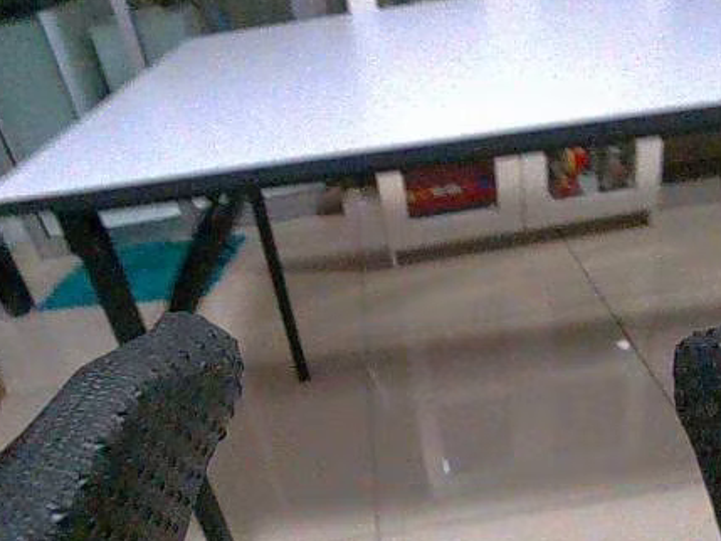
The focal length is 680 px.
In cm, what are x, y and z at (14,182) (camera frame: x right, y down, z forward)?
(-31.4, -8.0, 63.8)

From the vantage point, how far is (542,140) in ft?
1.776

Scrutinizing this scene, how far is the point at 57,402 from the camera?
2.94 inches

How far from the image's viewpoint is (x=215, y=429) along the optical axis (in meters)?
0.097

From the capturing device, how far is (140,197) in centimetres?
58.5

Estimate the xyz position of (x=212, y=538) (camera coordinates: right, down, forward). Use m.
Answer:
(-0.182, 0.333, 0.838)

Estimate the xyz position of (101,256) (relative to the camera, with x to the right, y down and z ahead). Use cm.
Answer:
(-24.7, -1.3, 66.6)

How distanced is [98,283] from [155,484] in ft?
2.117

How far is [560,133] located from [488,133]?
0.058m

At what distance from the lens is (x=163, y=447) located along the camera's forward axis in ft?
0.261

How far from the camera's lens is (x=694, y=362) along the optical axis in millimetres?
93

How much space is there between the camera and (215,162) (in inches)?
22.97

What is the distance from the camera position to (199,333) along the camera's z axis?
93 mm

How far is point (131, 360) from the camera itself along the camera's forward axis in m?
0.082
